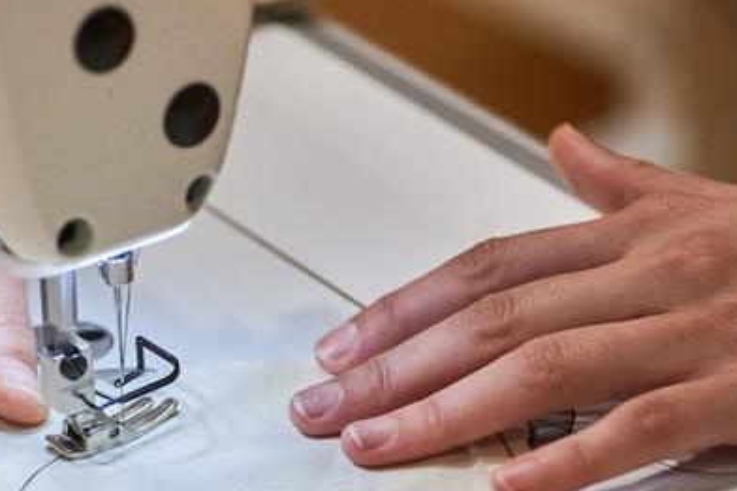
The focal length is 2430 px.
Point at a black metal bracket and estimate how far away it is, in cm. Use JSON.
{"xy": [141, 369], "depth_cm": 50.8}
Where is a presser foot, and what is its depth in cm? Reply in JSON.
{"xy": [109, 427], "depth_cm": 49.7}
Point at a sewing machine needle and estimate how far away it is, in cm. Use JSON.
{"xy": [123, 335], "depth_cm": 49.2}
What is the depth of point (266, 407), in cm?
51.2
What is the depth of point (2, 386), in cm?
51.0
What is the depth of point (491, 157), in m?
0.63
